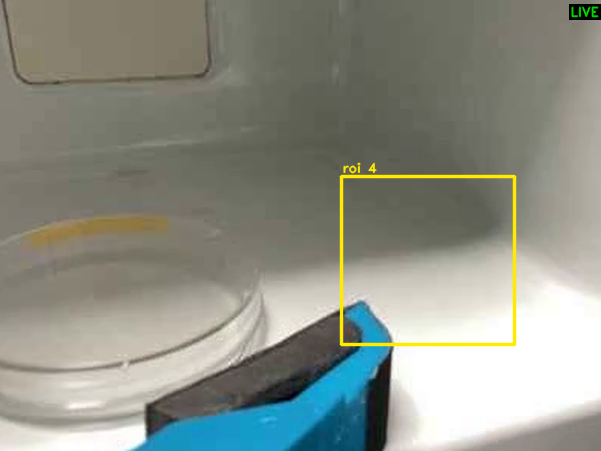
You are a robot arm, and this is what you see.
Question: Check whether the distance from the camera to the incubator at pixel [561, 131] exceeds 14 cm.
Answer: Yes.

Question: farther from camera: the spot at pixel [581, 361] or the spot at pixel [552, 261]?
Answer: The spot at pixel [552, 261], I'd say.

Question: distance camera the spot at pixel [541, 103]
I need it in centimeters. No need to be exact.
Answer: Maybe 27 cm.

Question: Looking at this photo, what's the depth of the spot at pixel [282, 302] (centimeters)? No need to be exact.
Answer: I'd say 24 cm.

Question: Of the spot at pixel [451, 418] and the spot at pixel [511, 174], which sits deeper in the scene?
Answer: Farther: the spot at pixel [511, 174]

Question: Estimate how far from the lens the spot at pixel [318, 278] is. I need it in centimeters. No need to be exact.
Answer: It's about 26 cm away.

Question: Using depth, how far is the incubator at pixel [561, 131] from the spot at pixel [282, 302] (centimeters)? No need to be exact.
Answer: approx 12 cm

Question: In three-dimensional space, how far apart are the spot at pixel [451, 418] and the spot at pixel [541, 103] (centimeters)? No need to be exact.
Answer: Around 14 cm.

